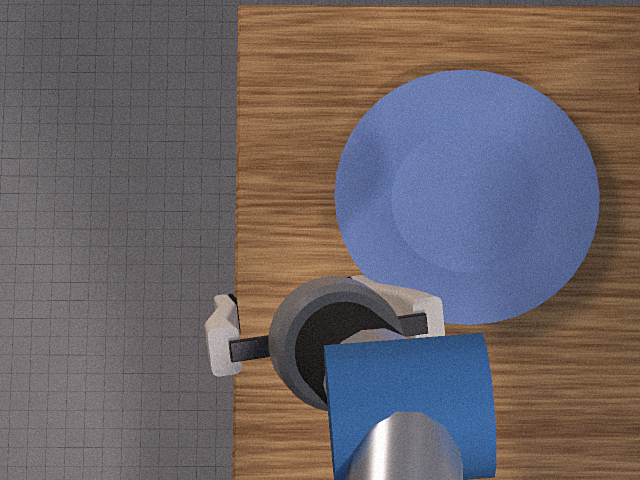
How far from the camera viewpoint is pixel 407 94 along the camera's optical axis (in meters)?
1.434

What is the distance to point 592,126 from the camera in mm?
1444

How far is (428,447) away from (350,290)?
0.201 m

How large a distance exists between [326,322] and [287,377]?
52 mm

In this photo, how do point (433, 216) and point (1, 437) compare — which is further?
point (1, 437)

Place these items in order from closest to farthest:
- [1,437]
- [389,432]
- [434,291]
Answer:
[389,432]
[434,291]
[1,437]

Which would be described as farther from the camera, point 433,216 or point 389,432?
point 433,216

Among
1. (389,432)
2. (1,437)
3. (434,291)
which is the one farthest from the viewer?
(1,437)

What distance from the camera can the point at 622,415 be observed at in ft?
4.571

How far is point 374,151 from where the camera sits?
1.427m

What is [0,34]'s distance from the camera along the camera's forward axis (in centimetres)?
216.3

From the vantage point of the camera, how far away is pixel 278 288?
141.5 centimetres

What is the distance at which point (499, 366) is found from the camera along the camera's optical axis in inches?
55.17

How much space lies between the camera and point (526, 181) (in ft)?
4.690

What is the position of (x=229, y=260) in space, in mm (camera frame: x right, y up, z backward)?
(-90, -20, -2103)

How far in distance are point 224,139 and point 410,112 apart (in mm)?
719

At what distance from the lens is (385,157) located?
142.8 centimetres

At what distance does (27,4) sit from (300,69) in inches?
30.81

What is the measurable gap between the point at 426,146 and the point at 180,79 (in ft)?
2.471

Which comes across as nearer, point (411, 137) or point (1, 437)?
point (411, 137)

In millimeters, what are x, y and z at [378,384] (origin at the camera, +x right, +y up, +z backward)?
(27, -66, -975)

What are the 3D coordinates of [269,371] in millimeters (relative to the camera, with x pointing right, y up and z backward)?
(-33, -87, -1400)

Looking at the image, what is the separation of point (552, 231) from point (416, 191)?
95 mm
